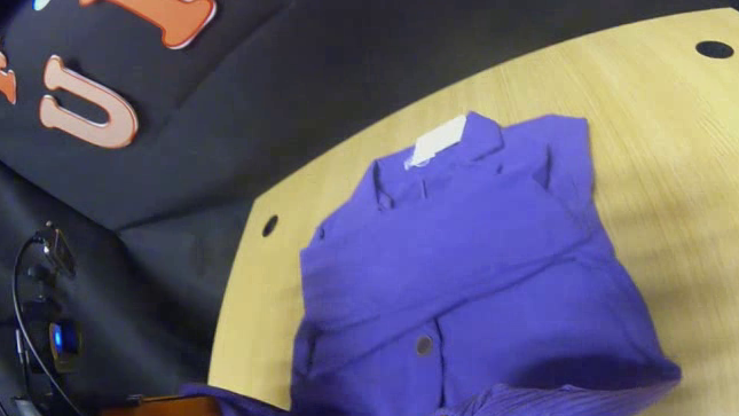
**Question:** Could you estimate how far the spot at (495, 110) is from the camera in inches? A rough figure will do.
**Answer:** around 19 inches

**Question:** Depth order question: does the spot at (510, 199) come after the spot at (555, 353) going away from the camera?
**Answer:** yes

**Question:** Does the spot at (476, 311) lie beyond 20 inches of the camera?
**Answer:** no

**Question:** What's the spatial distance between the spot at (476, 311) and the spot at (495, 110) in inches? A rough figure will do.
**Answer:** around 13 inches

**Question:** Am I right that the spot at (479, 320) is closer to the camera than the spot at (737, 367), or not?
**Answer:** no

